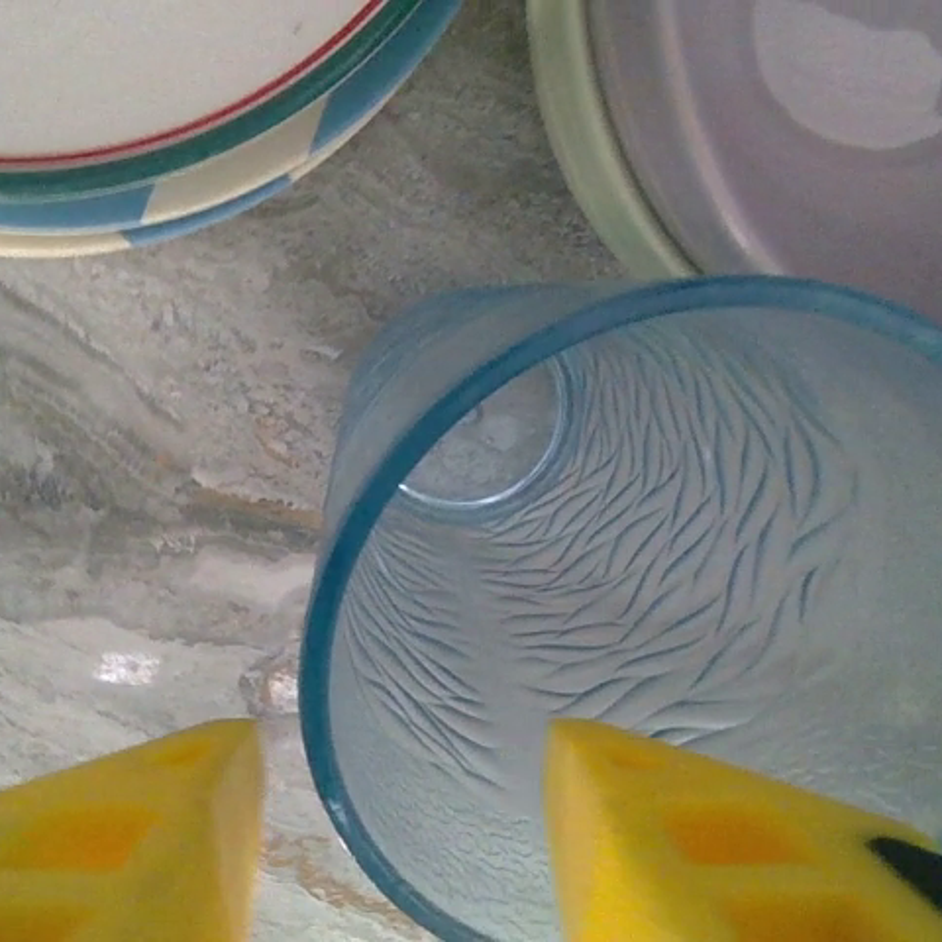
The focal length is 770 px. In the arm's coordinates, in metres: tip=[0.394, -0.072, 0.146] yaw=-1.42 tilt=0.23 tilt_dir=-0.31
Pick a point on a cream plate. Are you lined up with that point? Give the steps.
Cream plate: pixel (52, 79)
Spot straight below the gripper: (356, 488)
Gap right in the image ≈ -0.058 m
Gap up in the image ≈ 0.095 m
Image right, in the arm's axes = (cos(yaw), sin(yaw)) = (cos(-1.42), sin(-1.42)) = (0.150, -0.989)
Image up, in the arm's axes = (-sin(yaw), cos(yaw)) = (0.989, 0.150)
Move = gap right × image right + gap up × image up = -0.058 × (0.150, -0.989) + 0.095 × (0.989, 0.150) = (0.085, 0.072) m
New position = tip + move = (0.394, -0.072) + (0.085, 0.072) = (0.479, 0.000) m
Distance to move = √(0.085² + 0.072²) = 0.111 m
Lined up (within 0.02 m)? 0.111 ≥ 0.02, so no
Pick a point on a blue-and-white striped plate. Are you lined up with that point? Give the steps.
Blue-and-white striped plate: pixel (148, 205)
Spot straight below the gripper: (356, 488)
Gap right in the image ≈ -0.043 m
Gap up in the image ≈ 0.072 m
Image right, in the arm's axes = (cos(yaw), sin(yaw)) = (cos(-1.42), sin(-1.42)) = (0.150, -0.989)
Image up, in the arm's axes = (-sin(yaw), cos(yaw)) = (0.989, 0.150)
Move = gap right × image right + gap up × image up = -0.043 × (0.150, -0.989) + 0.072 × (0.989, 0.150) = (0.065, 0.053) m
New position = tip + move = (0.394, -0.072) + (0.065, 0.053) = (0.459, -0.019) m
Distance to move = √(0.065² + 0.053²) = 0.084 m
Lined up (within 0.02 m)? 0.084 ≥ 0.02, so no
